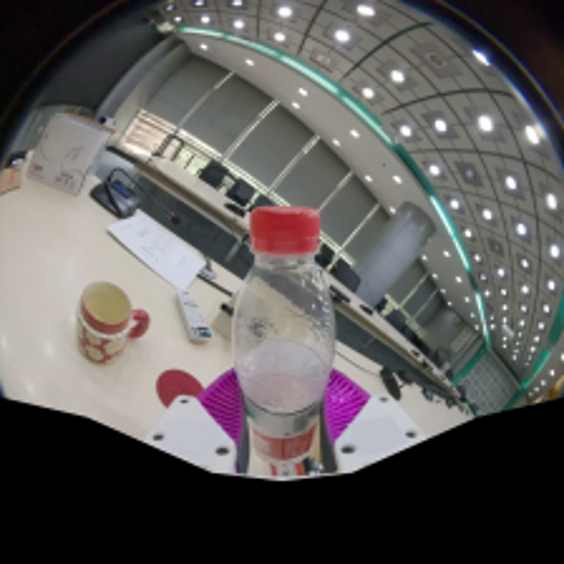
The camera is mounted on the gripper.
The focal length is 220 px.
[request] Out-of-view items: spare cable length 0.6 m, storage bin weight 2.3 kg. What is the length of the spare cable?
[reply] 0.6 m
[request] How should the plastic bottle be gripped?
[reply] Hold it gently around the body and keep it upright, since the thin plastic can dent if squeezed hard.
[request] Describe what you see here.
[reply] A gripper with purple pads is at a clear plastic bottle with a red cap, above a pale table with a mug, a remote, papers and a box, in a large meeting room with many ceiling lights.
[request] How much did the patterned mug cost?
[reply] I can't tell what the mug cost from a photo.
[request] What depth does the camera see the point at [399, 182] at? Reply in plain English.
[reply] The depth of the point at [399, 182] is 3.70 m.
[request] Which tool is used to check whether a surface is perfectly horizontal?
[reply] A spirit level
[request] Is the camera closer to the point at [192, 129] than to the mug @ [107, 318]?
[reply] No.
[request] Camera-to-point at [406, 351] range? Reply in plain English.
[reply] The point at [406, 351] has a depth from the camera of 2.54 m.
